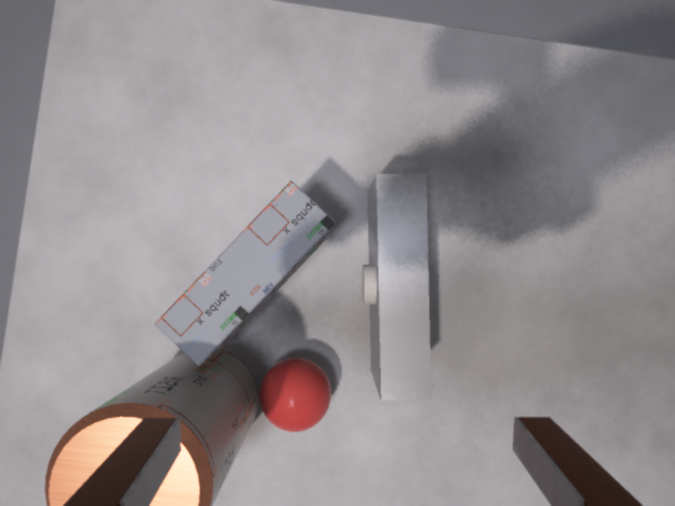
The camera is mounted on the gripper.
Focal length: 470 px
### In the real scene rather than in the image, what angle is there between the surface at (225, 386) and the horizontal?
90°

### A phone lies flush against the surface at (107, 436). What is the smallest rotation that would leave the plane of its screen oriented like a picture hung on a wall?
90°

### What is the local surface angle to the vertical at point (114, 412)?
46°

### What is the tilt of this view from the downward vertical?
1°

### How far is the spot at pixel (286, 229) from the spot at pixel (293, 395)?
0.10 m

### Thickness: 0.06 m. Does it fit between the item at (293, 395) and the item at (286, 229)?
No

